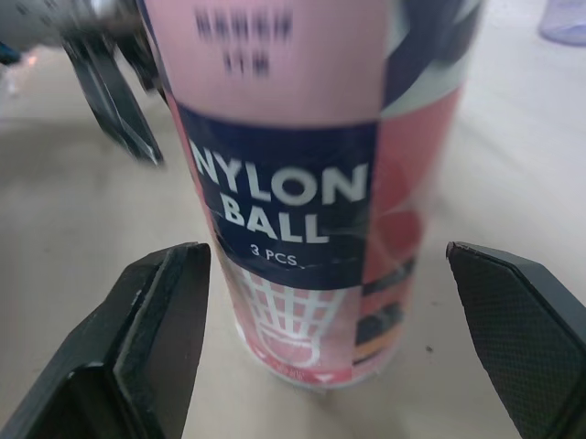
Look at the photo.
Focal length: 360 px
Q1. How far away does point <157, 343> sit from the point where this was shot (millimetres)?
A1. Somewhere near 62 mm.

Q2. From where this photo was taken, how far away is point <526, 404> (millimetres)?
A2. Maybe 67 mm.

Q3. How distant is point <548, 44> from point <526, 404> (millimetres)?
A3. 405 mm or so.

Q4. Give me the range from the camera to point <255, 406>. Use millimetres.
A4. Roughly 112 mm.

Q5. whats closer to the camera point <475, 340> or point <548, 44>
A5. Point <475, 340>, it seems.

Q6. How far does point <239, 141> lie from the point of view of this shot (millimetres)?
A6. About 61 mm.

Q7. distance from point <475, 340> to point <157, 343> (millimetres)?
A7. Best guess: 72 mm.

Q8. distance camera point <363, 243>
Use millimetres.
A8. Depth: 72 mm.

